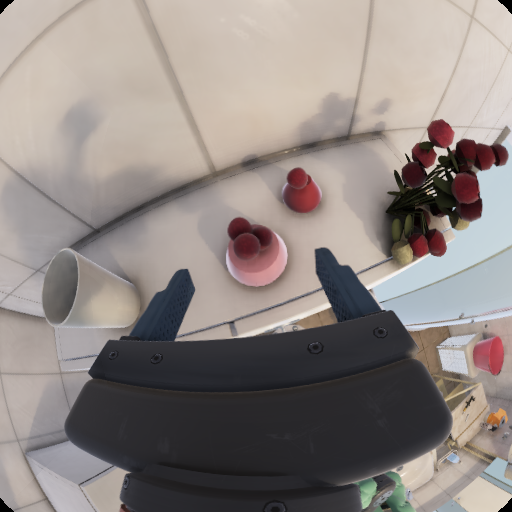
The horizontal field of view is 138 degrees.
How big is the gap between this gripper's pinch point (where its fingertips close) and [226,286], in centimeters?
7.3

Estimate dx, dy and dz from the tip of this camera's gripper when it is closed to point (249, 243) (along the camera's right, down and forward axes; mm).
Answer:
(-2, -20, 1)

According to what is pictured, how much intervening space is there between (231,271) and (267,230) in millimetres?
59

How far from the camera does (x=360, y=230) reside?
0.217m

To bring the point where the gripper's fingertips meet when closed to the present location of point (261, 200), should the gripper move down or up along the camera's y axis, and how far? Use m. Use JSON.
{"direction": "up", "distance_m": 0.076}

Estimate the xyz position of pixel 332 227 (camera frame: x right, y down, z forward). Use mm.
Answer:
(84, -31, 223)

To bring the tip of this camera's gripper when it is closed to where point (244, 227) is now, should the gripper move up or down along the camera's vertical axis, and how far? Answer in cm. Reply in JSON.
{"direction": "up", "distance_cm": 3.3}

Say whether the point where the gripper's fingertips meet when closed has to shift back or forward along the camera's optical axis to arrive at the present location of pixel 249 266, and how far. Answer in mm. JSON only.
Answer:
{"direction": "forward", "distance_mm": 34}

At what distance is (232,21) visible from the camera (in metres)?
0.094

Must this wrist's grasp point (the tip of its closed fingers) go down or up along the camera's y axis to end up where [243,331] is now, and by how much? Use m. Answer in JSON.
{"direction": "down", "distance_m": 0.064}

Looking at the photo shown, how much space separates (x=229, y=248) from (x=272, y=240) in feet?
0.133

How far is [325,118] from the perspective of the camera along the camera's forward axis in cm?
22.2

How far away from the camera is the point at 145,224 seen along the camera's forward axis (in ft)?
0.847

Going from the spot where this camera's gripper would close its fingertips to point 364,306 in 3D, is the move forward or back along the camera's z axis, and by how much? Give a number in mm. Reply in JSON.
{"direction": "back", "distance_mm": 71}

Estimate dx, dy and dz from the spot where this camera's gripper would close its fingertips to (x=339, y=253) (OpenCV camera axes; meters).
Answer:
(0.091, -0.013, 0.060)

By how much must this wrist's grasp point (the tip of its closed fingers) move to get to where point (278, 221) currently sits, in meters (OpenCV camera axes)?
(0.028, -0.049, 0.081)

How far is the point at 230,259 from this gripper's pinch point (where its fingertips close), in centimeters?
4.6

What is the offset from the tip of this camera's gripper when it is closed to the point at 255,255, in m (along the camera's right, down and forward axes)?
(0.003, -0.011, 0.009)

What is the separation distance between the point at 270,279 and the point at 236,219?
0.218 feet

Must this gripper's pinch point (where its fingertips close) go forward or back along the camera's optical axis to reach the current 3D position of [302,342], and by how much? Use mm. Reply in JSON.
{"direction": "back", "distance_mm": 94}
